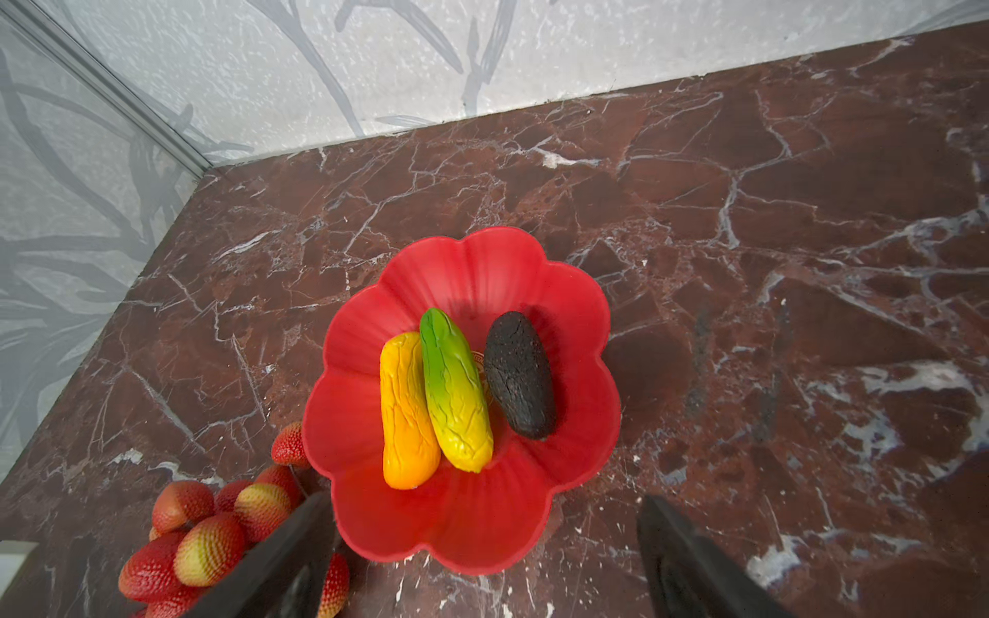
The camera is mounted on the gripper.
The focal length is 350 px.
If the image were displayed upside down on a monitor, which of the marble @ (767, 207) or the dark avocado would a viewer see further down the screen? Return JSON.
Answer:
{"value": "the marble"}
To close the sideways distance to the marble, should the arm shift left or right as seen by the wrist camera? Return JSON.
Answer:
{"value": "right"}
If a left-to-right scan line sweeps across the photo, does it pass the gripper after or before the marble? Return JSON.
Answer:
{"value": "before"}
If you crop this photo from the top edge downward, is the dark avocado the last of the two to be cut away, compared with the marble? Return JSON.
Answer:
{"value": "yes"}
